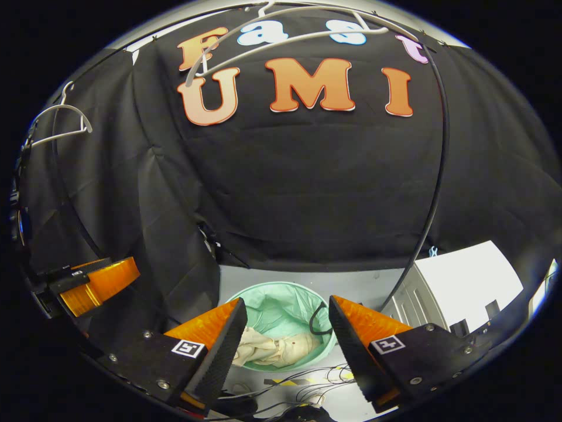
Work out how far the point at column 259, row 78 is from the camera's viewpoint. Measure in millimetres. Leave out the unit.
602

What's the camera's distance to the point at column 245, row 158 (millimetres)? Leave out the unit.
805

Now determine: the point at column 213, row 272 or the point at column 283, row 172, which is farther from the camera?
point at column 213, row 272

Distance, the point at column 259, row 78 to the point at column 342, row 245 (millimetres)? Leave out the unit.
1049

